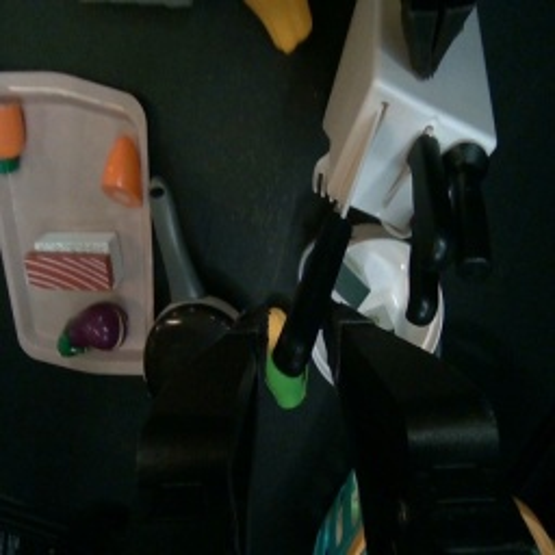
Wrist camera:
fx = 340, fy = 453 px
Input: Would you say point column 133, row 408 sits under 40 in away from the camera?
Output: yes
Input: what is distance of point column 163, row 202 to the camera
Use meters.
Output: 0.27 m from the camera.
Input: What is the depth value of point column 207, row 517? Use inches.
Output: Its depth is about 3 in.
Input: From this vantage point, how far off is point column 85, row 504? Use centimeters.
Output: Point column 85, row 504 sits about 44 cm away.
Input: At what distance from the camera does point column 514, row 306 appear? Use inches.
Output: Roughly 14 in from the viewpoint.
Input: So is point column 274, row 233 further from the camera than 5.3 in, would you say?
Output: yes
